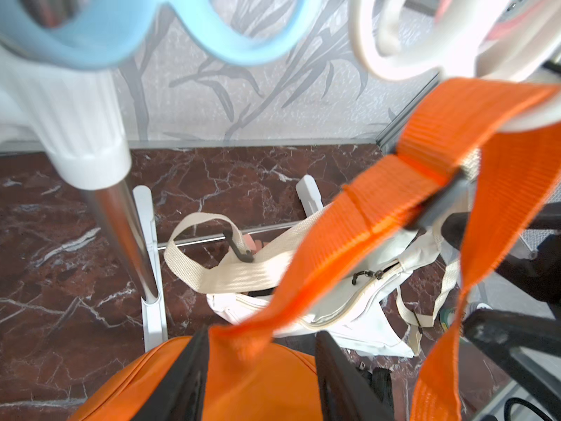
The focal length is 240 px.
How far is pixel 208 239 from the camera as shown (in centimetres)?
46.3

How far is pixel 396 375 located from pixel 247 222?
434mm

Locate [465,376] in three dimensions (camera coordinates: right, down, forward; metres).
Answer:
(0.427, 0.361, 0.585)

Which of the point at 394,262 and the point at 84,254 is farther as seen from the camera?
the point at 84,254

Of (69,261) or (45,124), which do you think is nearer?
(45,124)

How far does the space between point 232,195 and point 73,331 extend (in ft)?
1.161

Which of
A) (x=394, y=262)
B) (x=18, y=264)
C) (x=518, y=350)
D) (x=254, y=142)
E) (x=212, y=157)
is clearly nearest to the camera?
(x=518, y=350)

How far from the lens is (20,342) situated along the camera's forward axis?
29.9 centimetres

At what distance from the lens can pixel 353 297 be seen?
326 millimetres

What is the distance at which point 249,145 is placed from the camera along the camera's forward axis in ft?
2.086

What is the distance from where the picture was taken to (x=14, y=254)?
13.19 inches

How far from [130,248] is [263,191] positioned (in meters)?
0.446

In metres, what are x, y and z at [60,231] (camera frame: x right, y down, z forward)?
(-0.377, 0.034, 0.374)

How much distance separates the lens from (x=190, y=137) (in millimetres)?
578

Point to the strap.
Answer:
(346,240)

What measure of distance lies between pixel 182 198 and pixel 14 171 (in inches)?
11.37

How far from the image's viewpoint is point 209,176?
0.542 meters

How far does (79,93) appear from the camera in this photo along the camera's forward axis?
5.8 cm
